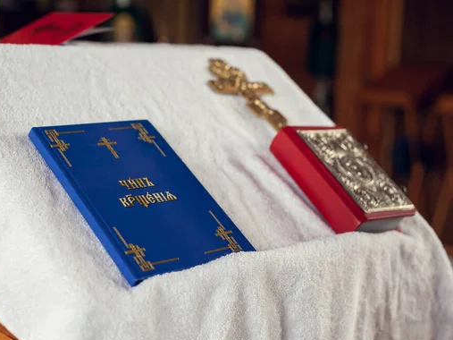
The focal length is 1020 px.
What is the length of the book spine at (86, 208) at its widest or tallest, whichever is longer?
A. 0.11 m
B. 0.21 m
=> B
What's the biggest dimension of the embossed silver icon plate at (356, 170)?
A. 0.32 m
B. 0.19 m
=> B
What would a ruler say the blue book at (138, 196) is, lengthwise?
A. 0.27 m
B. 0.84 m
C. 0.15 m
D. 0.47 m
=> A
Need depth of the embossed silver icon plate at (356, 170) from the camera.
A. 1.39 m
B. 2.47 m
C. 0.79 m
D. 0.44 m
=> A
